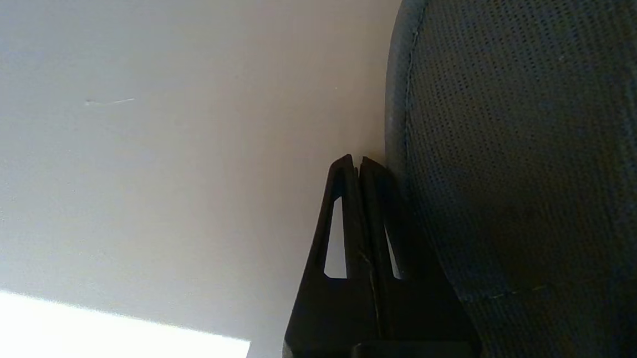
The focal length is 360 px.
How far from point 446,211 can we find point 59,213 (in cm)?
12.9

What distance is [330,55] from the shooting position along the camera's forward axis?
0.121m

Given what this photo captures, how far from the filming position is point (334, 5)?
122mm

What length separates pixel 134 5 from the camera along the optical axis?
130 millimetres

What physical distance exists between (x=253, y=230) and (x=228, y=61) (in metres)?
0.059

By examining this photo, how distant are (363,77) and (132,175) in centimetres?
8.5

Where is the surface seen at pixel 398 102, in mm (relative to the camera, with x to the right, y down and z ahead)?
(25, -24, 110)

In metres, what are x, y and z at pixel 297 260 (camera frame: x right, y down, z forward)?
(-0.007, 0.026, 0.115)

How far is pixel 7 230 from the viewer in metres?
0.126

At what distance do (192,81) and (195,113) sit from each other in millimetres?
11

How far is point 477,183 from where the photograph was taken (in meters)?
0.101

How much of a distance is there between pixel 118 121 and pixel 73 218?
0.121ft

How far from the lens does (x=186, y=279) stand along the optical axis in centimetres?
11.8

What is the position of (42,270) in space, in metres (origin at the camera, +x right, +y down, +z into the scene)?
(-0.094, 0.031, 0.124)

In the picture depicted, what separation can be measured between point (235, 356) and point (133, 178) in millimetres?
68

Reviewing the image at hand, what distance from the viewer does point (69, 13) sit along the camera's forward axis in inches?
5.25

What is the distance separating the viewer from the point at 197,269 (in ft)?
0.387

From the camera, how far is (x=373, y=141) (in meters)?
0.115
